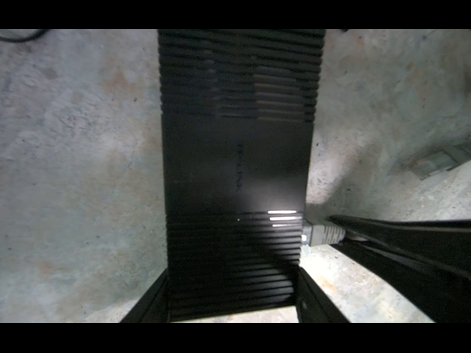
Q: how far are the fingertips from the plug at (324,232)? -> 5.8 cm.
